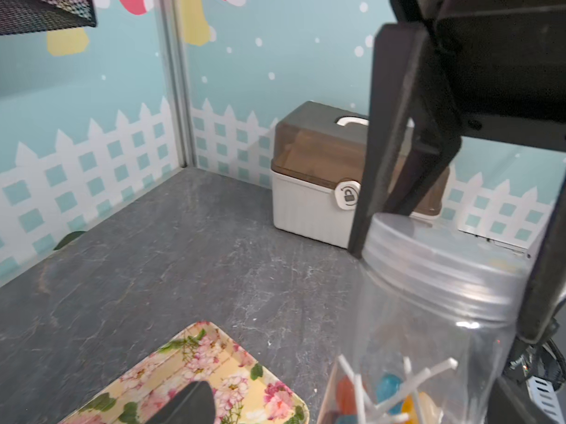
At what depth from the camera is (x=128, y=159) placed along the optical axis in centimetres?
76.7

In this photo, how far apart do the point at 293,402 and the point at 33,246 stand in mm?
519

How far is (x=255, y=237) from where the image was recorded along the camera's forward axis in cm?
66.1

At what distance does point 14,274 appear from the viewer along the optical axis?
2.005ft

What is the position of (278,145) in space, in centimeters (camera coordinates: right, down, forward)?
(-0.1, -11.3, 58.5)

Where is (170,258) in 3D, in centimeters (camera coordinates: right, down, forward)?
(-19.1, 7.9, 60.6)

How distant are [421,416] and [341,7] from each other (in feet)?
2.252

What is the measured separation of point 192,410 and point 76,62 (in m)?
0.683

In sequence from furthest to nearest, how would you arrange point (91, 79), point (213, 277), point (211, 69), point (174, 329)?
point (211, 69)
point (91, 79)
point (213, 277)
point (174, 329)

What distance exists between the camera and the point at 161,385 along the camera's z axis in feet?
1.371

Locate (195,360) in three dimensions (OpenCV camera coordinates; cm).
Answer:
(-11.1, 18.8, 44.4)

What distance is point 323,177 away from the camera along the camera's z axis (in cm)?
56.9

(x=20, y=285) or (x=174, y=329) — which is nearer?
(x=174, y=329)

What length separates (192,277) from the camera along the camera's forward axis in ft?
1.865

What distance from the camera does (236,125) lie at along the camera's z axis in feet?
2.733

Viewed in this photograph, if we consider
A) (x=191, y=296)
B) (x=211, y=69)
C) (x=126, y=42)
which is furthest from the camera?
(x=211, y=69)

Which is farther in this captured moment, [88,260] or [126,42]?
[126,42]

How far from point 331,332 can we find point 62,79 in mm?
591

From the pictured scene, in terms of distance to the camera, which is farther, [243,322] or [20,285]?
[20,285]

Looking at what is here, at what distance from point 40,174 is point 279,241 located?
405 millimetres

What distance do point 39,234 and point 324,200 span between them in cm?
49.4

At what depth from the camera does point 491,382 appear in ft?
0.286

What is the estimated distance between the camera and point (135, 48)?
0.719 m
